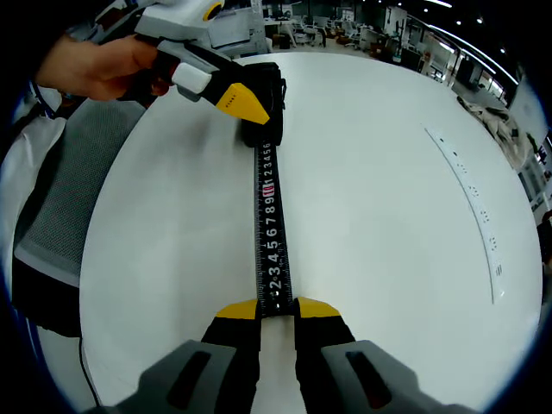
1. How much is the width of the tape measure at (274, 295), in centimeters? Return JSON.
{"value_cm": 2.1}
